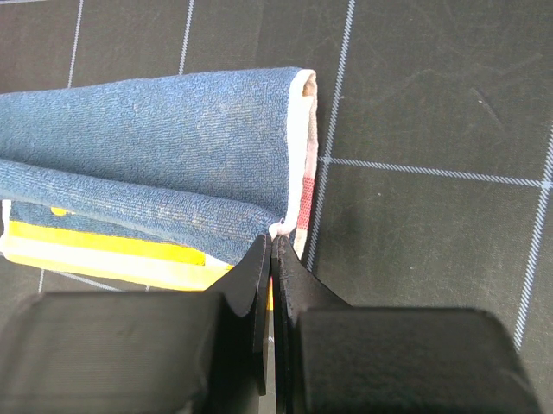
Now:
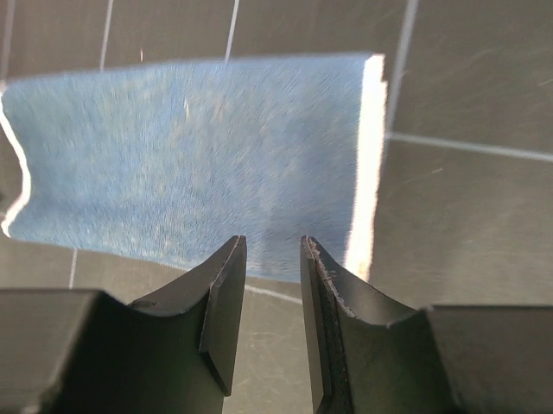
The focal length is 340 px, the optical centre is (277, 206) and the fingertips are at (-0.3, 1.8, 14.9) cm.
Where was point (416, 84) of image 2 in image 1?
[353, 109]
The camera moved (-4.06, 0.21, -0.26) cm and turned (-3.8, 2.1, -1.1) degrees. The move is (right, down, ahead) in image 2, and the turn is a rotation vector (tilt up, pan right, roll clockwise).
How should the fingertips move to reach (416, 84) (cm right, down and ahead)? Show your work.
In image 1: (353, 109)
Lens distortion: small
Corrected for the turn = (353, 109) rotated by (3.8, -2.1, 1.1) degrees = (344, 86)
Shift in x = 344 − 416 = -72 px
Pixels from centre = 344 − 277 = 67 px
Depth = (focal length × move right − pixels from centre × move ahead) / shift = (340 × (-4.06) − 67 × (-0.26)) / (-72) = (-1380.4 − (-17.42)) / (-72) = -1362.98 / (-72) = 18.9 cm
Right of the camera = (x − centre x) × depth / focal length = (416 − 277) × 18.9 / 340 = 7.7 cm
Down from the camera = (y − centre y) × depth / focal length = (84 − 206) × 18.9 / 340 = -6.8 cm
From the fingertips = (right, down, depth) − fingertips = (7.7, -6.8, 18.9) − (-0.3, 1.8, 14.9) = (8.0, -8.6, 4.0) cm
Between the fingers? no
